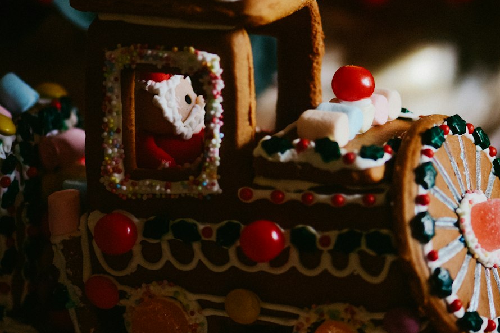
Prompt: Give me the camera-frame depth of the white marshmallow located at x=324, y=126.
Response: Roughly 524 millimetres from the viewpoint.

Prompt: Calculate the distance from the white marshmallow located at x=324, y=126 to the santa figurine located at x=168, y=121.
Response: Estimated: 64 millimetres.

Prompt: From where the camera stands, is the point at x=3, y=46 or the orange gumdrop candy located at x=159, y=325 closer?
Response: The orange gumdrop candy located at x=159, y=325 is nearer the lens.

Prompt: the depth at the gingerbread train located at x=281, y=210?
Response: 533 millimetres or so.

